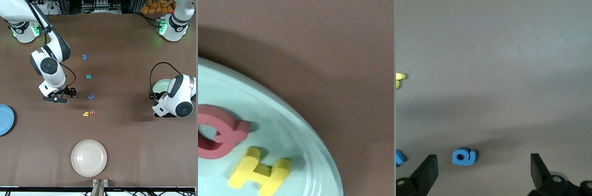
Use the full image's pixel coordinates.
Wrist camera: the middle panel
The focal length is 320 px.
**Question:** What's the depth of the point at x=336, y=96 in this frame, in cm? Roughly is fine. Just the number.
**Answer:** 17

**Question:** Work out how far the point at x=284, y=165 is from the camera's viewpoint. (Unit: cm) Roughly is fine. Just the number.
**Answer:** 19

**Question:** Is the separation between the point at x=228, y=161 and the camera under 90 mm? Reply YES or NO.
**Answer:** NO

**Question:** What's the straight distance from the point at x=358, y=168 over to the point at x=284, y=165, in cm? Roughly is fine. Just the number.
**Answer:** 5

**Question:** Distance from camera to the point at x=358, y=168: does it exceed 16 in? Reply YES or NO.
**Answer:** NO

